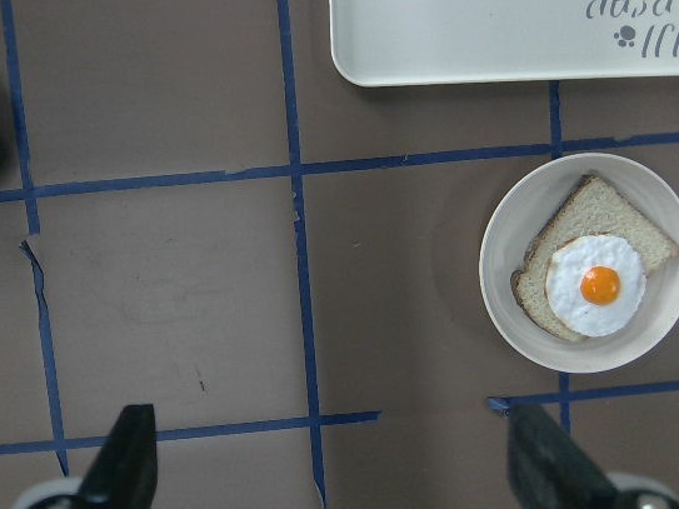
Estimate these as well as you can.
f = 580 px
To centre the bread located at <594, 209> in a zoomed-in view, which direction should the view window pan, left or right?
Right.
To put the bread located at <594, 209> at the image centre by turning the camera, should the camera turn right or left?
Right.
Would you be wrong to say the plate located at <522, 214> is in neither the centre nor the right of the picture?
Yes.
